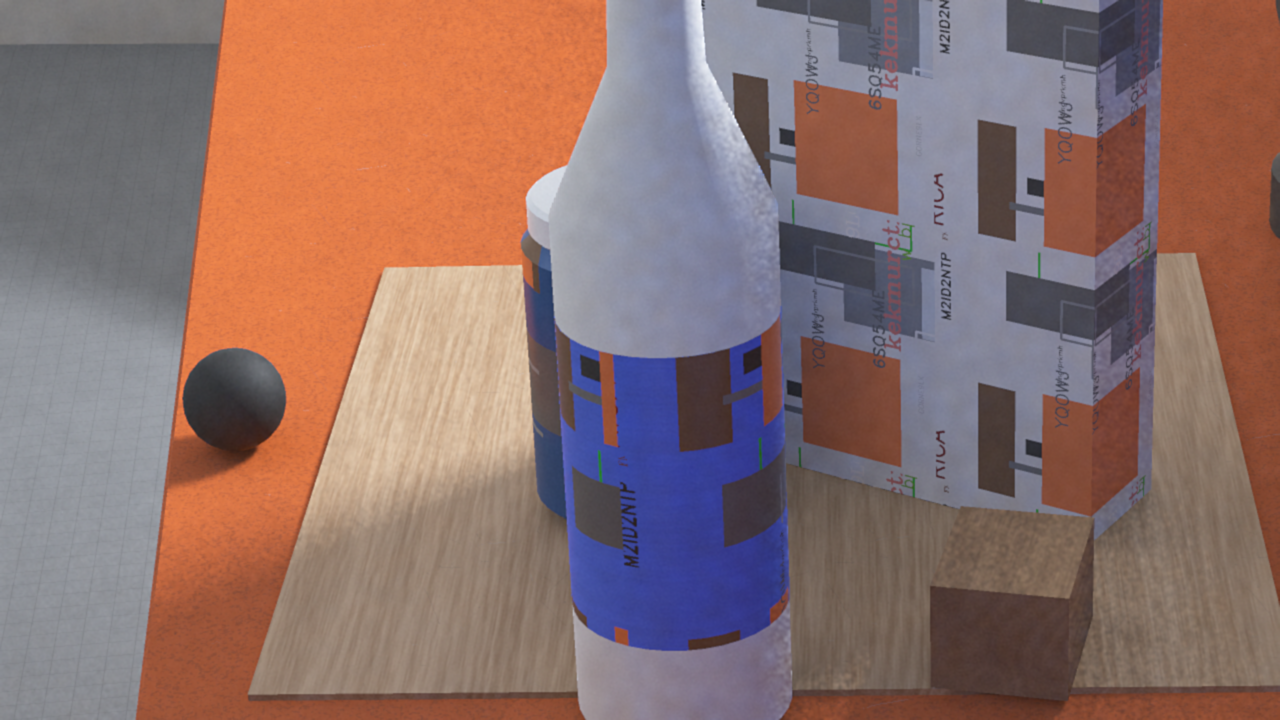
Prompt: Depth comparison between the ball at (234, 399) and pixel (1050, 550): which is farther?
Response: ball at (234, 399)

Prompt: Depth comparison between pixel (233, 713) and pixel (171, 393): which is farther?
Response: pixel (171, 393)

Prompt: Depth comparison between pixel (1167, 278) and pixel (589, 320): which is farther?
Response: pixel (1167, 278)

